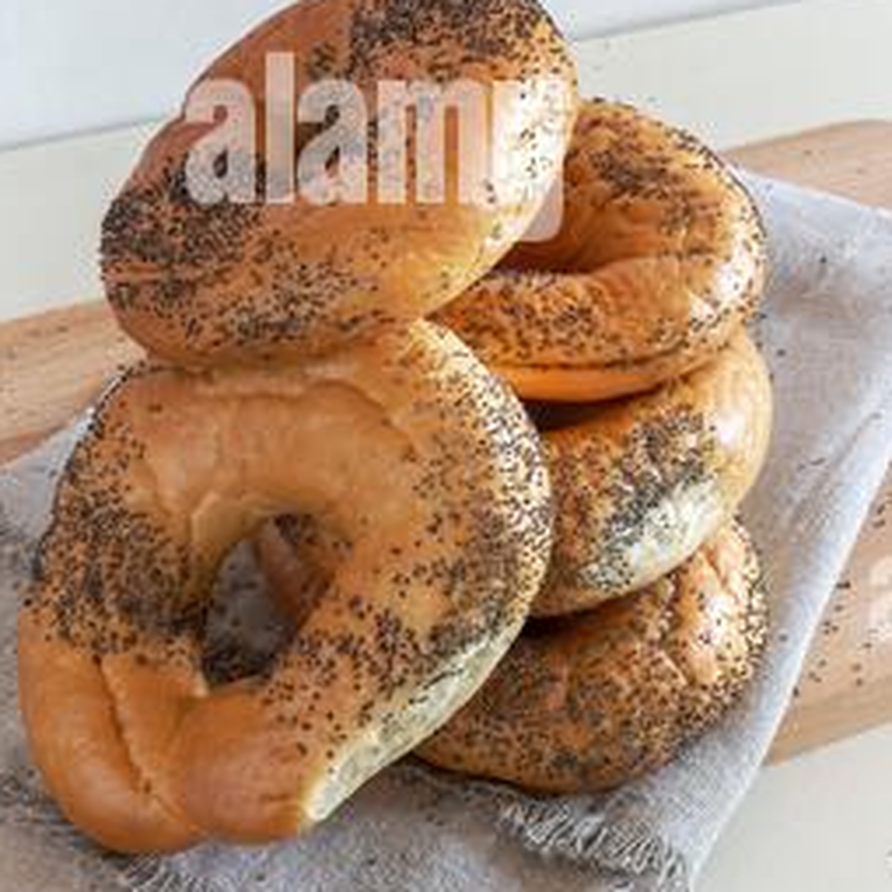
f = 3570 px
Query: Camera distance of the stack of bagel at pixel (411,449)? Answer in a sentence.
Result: The z-distance from the camera to the stack of bagel at pixel (411,449) is 26.9 inches.
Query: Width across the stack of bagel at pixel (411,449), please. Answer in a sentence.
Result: From the image, the width of the stack of bagel at pixel (411,449) is estimated at 6.6 inches.
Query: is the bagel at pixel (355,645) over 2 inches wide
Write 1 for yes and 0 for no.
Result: 1
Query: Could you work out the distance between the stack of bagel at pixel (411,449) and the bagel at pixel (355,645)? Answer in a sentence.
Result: The segment joining the stack of bagel at pixel (411,449) and the bagel at pixel (355,645) has a length of 1.5 inches.
